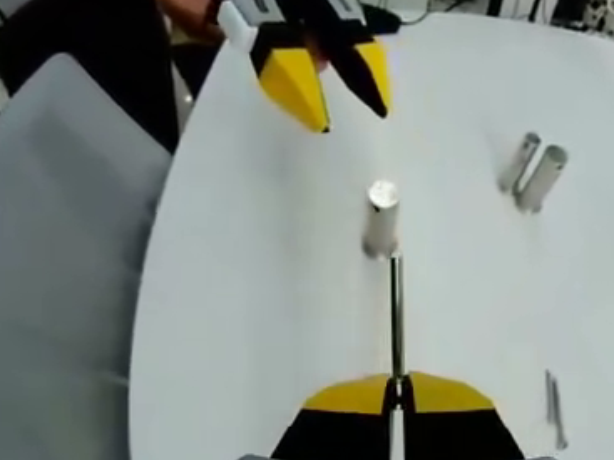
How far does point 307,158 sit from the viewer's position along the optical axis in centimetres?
31.1

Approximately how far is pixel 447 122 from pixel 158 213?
11.25 inches

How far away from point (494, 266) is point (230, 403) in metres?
0.212

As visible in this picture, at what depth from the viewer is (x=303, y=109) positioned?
0.172 metres

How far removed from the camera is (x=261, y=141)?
0.331 m

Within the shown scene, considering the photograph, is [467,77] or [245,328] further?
[467,77]

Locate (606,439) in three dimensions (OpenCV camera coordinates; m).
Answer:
(0.196, 0.155, 0.148)

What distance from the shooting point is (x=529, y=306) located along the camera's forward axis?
0.213 meters

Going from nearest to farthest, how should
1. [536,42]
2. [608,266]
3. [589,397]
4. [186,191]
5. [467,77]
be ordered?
[589,397], [608,266], [186,191], [467,77], [536,42]

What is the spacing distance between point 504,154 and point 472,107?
7.0 cm

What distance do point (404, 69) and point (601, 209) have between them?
0.868 ft

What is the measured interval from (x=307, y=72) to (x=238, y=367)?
186 mm

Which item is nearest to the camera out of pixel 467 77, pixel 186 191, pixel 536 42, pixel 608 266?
pixel 608 266

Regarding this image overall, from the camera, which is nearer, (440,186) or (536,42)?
(440,186)

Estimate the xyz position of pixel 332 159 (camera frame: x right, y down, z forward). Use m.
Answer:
(0.021, -0.061, 0.307)

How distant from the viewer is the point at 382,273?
0.805 ft

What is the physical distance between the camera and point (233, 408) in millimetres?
211

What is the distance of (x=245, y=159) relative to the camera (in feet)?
1.052

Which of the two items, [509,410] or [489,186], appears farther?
[489,186]

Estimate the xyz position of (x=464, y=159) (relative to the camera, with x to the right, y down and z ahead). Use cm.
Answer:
(13.8, -6.3, 28.9)

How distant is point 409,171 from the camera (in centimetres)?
28.9

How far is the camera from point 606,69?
35.2 cm

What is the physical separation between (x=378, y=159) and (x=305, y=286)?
0.130 m
